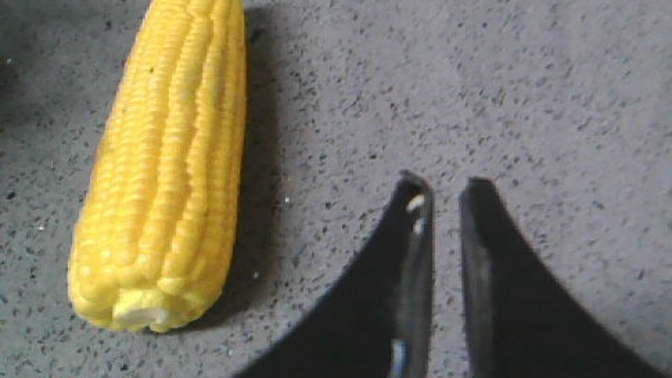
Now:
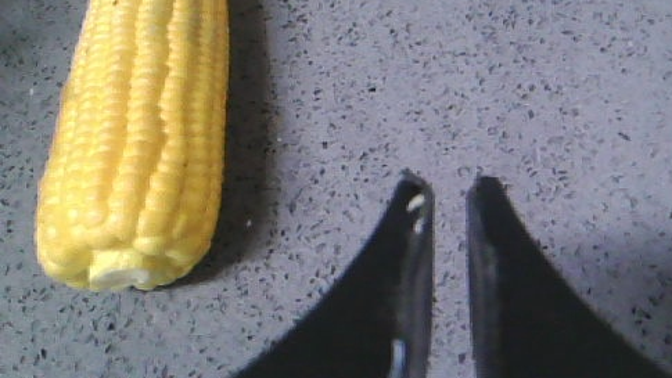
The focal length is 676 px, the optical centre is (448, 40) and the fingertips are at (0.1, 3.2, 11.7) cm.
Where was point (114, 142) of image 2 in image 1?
[146, 191]
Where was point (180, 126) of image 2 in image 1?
[204, 180]
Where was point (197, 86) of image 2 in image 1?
[219, 146]
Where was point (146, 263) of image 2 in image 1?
[165, 303]
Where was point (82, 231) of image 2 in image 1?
[113, 270]
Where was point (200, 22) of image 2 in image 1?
[224, 90]
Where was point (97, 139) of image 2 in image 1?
[131, 188]
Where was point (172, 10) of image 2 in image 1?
[201, 78]
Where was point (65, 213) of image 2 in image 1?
[99, 254]
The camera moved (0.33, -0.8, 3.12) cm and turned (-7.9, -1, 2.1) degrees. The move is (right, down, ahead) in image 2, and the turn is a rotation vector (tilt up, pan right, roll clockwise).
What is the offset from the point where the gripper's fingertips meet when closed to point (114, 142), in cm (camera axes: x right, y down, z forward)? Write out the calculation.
Match in image 1: (146, 191)
Lens distortion: small
With the camera's turn undone = (146, 191) rotated by (7.9, 1, -2.1) degrees = (170, 105)
Parallax in x = 170 - 114 = 56 px
Pixels from centre = 170 - 448 = -278 px
Depth = (focal length * move right - pixels from centre * move ahead) / parallax = (676 * 0.33 - (-278) * 3.12) / 56 = (223.08 - (-867.36)) / 56 = 1090.44 / 56 = 19.5 cm
Right of the camera = (x - centre x) * depth / focal length = (114 - 448) * 19.5 / 676 = -9.6 cm
Down from the camera = (y - centre y) * depth / focal length = (142 - 40) * 19.5 / 676 = 2.9 cm
From the fingertips = (right, down, depth) - fingertips = (-9.6, 2.9, 19.5) - (0.1, 3.2, 11.7) = (-9.7, -0.3, 7.8) cm
Would the fingertips close on that exact spot? no
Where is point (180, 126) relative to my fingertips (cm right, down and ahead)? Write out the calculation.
Match in image 1: (204, 180)
Lens distortion: small
With the camera's turn undone = (204, 180) rotated by (7.9, 1, -2.1) degrees = (225, 93)
Parallax in x = 225 - 180 = 45 px
Pixels from centre = 225 - 448 = -223 px
Depth = (focal length * move right - pixels from centre * move ahead) / parallax = (676 * 0.33 - (-223) * 3.12) / 45 = (223.08 - (-695.76)) / 45 = 918.84 / 45 = 20.4 cm
Right of the camera = (x - centre x) * depth / focal length = (180 - 448) * 20.4 / 676 = -8.1 cm
Down from the camera = (y - centre y) * depth / focal length = (126 - 40) * 20.4 / 676 = 2.6 cm
From the fingertips = (right, down, depth) - fingertips = (-8.1, 2.6, 20.4) - (0.1, 3.2, 11.7) = (-8.2, -0.6, 8.7) cm
Would the fingertips close on that exact spot? no
